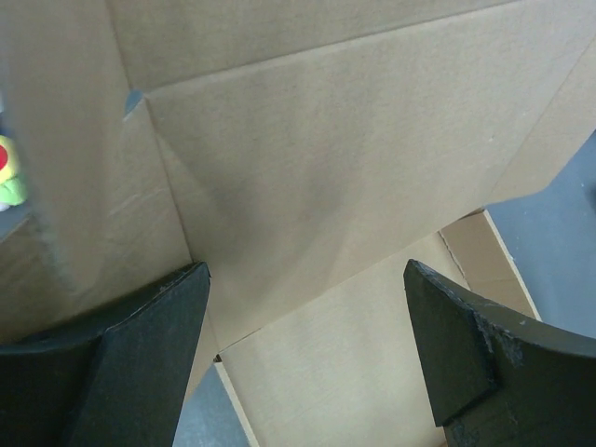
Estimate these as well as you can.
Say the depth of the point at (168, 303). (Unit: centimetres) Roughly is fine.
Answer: It's about 11 centimetres away.
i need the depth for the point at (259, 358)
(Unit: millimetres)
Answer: The depth is 291 millimetres.
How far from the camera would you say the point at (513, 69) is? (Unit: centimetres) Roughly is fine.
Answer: I'd say 16 centimetres.
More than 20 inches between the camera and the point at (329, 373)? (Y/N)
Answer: N
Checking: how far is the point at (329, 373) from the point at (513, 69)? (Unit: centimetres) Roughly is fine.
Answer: Approximately 26 centimetres.
